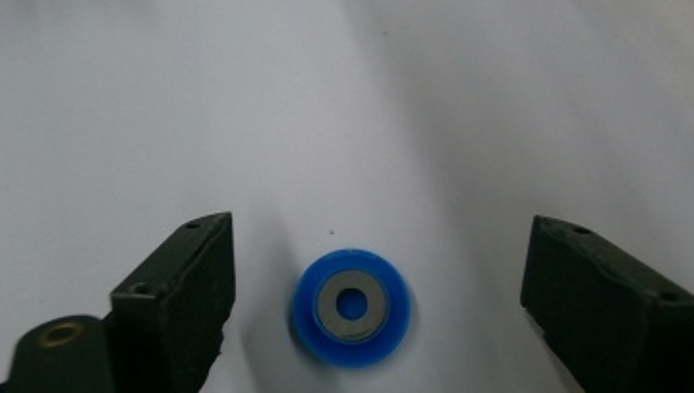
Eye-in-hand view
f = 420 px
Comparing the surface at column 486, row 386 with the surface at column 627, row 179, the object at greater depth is the surface at column 627, row 179.
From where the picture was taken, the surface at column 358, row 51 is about 14.3 cm away.
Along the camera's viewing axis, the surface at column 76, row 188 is 12.2 cm out.
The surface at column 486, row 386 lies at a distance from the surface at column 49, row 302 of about 11.6 cm.
